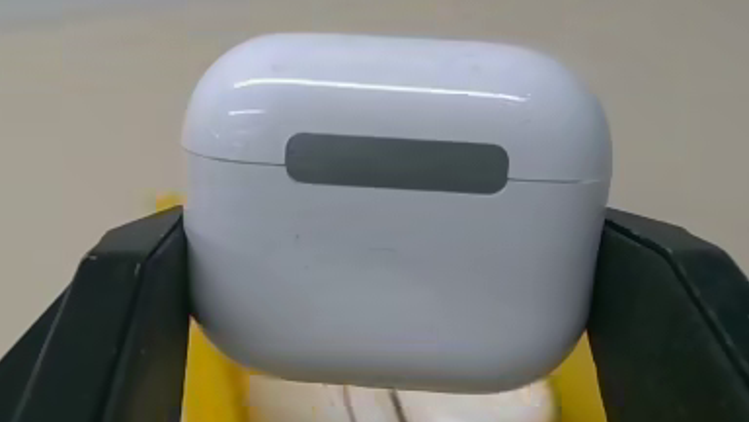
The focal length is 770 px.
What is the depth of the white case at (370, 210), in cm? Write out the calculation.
Physical size ≈ 4.7 cm
Edges: (188, 202), (601, 222)
Size in pixels = √((601 − 188)² + (222 − 202)²) = 413 px
Distance = focal length × physical size ÷ size in pixels = 770 × 4.7 ÷ 413 = 8.8 cm
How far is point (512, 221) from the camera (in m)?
0.08
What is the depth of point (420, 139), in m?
0.08
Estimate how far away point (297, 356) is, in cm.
9.0
